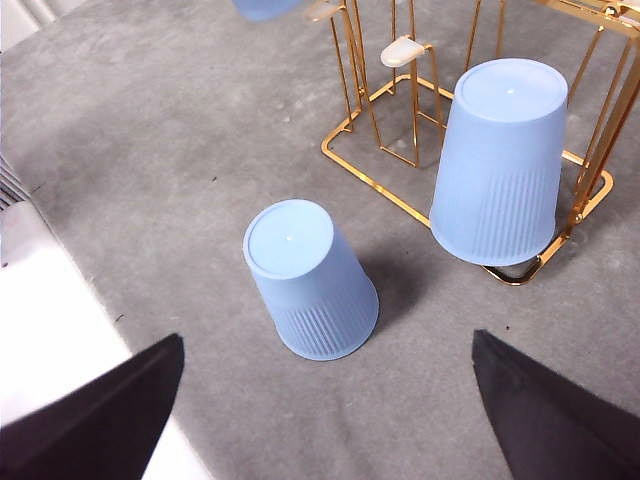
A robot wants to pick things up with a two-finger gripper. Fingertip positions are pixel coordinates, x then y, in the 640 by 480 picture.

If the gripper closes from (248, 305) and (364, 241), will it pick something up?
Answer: Yes

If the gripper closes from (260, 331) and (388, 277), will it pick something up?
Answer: No

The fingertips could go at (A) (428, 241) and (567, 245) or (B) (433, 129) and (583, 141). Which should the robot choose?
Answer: B

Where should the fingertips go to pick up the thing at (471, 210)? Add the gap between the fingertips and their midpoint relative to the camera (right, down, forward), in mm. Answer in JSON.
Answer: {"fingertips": [[426, 139], [585, 134]], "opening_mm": 85, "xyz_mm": [100, -58, 260]}

